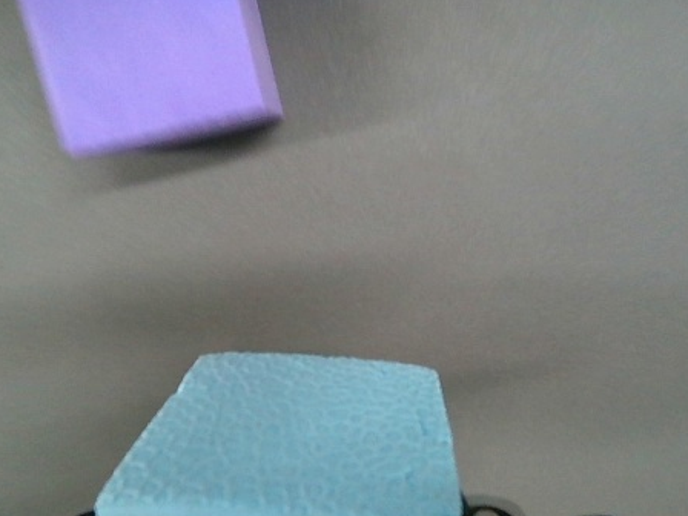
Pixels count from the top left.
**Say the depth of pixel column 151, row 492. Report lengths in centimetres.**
9.6 cm.

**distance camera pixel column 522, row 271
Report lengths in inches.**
9.7 in.

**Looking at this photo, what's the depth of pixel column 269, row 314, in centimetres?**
24.7 cm.

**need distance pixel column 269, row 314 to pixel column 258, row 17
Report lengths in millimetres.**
114 mm.

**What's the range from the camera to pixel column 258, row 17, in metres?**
0.210 m.

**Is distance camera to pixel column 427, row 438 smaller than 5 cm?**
No.

